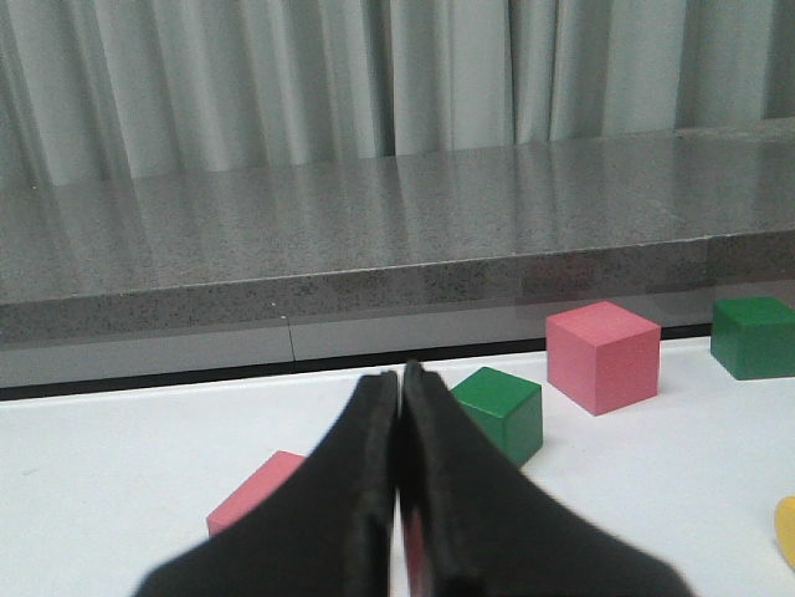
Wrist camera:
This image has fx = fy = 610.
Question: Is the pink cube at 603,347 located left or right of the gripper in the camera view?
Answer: right

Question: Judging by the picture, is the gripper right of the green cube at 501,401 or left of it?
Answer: left

